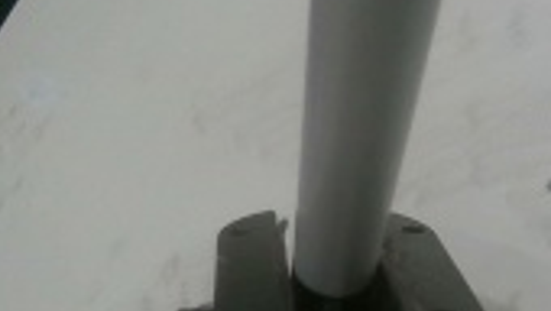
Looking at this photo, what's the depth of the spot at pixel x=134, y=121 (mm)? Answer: 189
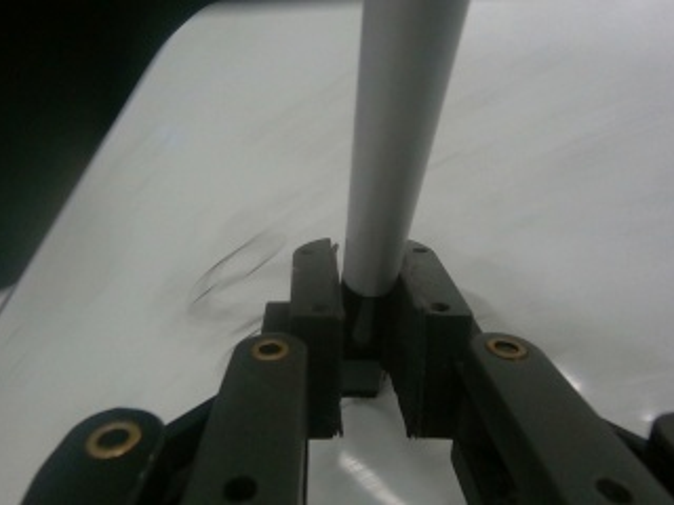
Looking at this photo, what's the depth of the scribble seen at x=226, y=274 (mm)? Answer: 162
